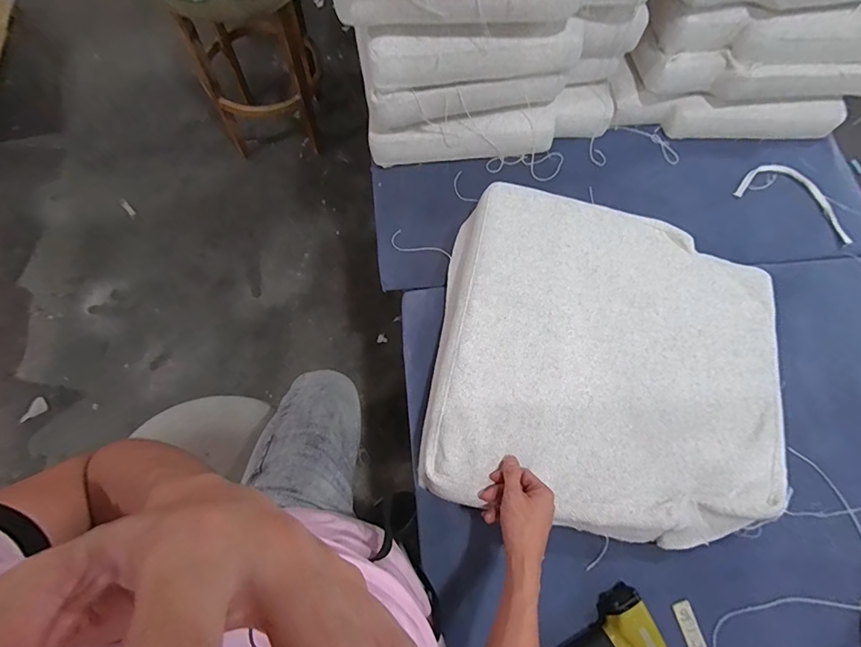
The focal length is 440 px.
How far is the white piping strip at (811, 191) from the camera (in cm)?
90.1
